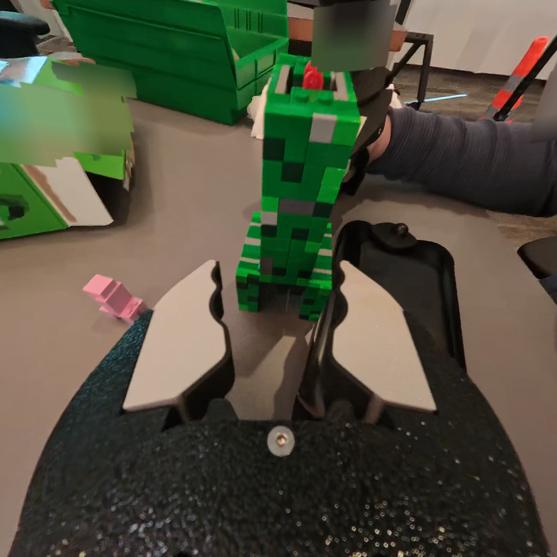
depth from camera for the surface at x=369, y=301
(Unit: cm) I'd estimate 9.5 cm.
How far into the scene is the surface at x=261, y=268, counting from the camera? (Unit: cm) Depth: 13.9 cm.
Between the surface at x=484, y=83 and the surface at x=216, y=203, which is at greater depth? The farther one is the surface at x=484, y=83.
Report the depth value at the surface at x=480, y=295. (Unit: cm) I'd say 22.1 cm.
